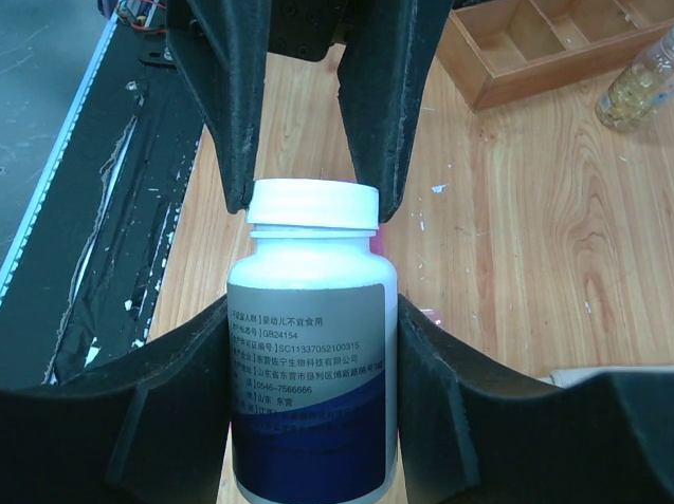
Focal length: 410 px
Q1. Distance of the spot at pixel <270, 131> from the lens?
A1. 392 millimeters

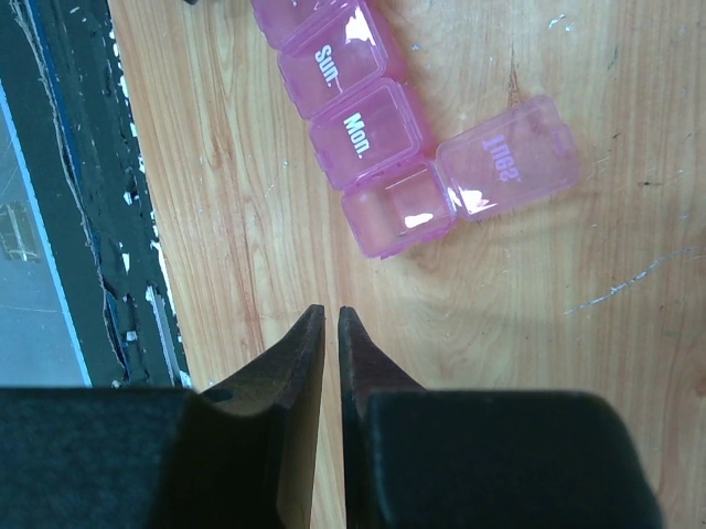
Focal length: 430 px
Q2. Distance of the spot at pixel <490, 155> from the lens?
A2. 149 millimeters

